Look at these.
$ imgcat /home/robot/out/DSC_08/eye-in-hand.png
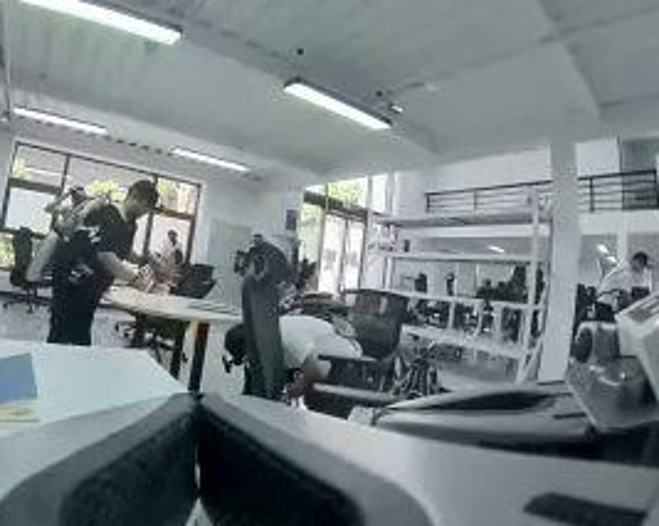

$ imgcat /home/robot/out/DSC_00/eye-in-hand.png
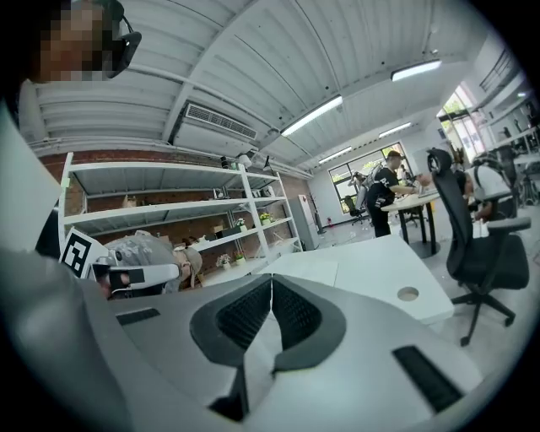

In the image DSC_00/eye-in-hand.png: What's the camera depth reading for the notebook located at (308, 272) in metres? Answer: 0.6 m
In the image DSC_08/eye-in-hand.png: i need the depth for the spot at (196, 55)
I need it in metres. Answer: 2.9 m
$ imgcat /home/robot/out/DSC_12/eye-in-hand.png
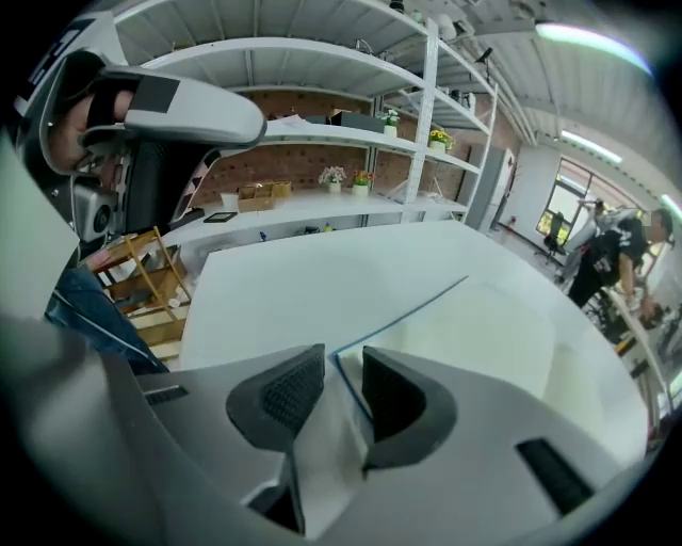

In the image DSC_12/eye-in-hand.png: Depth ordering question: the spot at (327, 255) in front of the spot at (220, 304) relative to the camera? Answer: Nope
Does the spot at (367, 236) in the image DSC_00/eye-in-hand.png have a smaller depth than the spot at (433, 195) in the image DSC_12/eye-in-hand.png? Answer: Nope
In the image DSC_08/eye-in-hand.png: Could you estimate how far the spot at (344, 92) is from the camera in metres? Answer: 3.6 m
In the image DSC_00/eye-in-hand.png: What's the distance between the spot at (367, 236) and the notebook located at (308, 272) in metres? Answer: 3.1 m
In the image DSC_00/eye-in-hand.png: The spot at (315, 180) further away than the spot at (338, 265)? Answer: Yep
